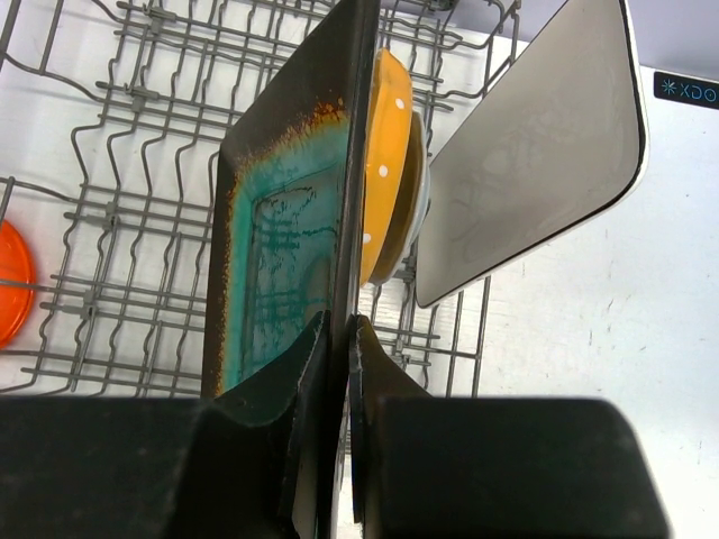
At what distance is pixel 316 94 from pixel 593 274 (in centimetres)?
42.9

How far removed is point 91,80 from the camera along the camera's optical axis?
42.2 centimetres

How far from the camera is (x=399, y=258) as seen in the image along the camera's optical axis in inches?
12.86

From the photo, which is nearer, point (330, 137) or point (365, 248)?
point (330, 137)

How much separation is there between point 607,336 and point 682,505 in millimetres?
512

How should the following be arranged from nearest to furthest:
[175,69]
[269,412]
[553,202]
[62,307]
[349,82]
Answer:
[269,412]
[349,82]
[553,202]
[62,307]
[175,69]

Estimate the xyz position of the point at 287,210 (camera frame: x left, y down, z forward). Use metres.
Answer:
(0.031, -0.028, 0.187)

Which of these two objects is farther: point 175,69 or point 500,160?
point 175,69

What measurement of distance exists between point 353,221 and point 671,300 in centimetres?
51.0

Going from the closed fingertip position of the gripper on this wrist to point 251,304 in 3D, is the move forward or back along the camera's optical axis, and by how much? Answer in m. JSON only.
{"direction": "forward", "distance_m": 0.083}

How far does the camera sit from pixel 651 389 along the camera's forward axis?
47.5 centimetres

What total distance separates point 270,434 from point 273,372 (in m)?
0.034

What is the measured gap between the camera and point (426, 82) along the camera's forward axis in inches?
18.57

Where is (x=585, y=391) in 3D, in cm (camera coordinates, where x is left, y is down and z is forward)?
(-24.0, 12.3, 46.4)

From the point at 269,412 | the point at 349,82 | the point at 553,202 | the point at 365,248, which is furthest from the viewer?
the point at 365,248

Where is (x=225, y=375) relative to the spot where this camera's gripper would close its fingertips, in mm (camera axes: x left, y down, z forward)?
(76, 45, 120)

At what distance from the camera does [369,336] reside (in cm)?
11.8

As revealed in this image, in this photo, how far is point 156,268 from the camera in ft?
1.348

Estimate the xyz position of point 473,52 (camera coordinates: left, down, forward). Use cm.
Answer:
(-12.6, -24.9, 48.5)

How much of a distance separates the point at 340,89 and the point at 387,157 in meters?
0.124

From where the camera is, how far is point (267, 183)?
0.207m

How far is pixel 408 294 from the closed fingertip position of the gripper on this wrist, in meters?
0.296

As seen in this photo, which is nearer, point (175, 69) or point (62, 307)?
point (62, 307)

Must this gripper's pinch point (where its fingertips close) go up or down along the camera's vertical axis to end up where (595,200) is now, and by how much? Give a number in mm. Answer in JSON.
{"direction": "up", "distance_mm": 54}

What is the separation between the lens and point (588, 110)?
24.0 centimetres

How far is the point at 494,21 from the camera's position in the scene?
0.468 metres

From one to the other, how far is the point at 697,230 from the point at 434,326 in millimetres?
340
